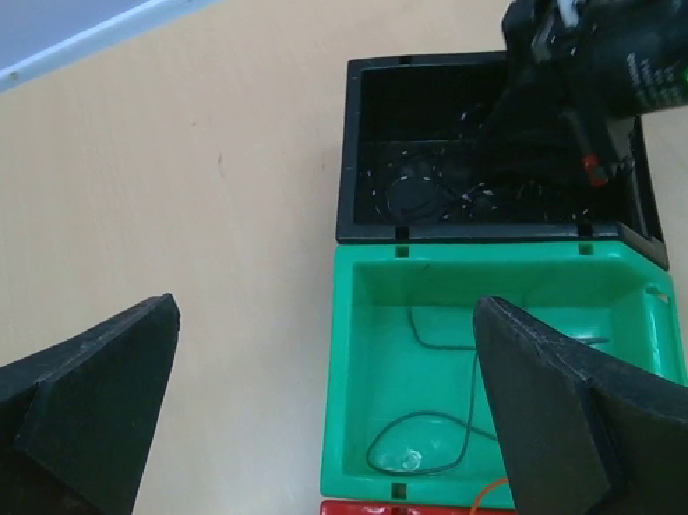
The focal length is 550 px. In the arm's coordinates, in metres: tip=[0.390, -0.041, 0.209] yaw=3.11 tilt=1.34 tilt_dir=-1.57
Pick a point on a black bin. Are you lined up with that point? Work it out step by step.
Black bin: pixel (417, 109)
Going straight down, the gripper lands at: (391, 413)
Gap right in the picture ≈ 0.029 m
Gap up in the picture ≈ 0.178 m
Picture right, in the arm's axes = (cos(yaw), sin(yaw)) = (cos(3.11), sin(3.11)) = (-1.000, 0.032)
Picture up, in the arm's axes = (-sin(yaw), cos(yaw)) = (-0.032, -1.000)
Move = gap right * picture right + gap up * picture up = 0.029 * (-1.000, 0.032) + 0.178 * (-0.032, -1.000) = (-0.035, -0.177) m
New position = tip + move = (0.390, -0.041) + (-0.035, -0.177) = (0.355, -0.218) m
Length of the move = sqrt((-0.035)^2 + (-0.177)^2) = 0.180 m
Lined up (within 0.02 m)? 0.180 >= 0.02, so no
